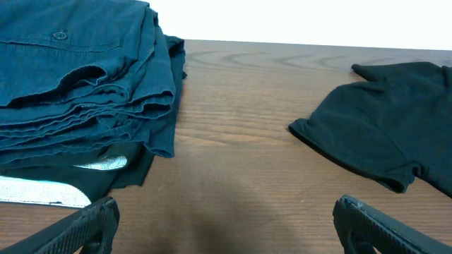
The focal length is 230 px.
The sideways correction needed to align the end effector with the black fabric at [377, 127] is 22 cm to the right.
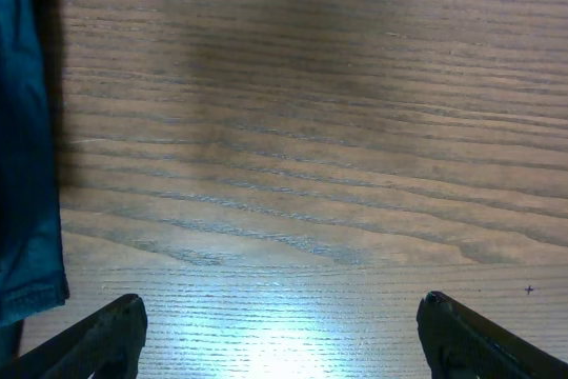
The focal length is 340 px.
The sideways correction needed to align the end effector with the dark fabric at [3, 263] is 13 cm to the left.
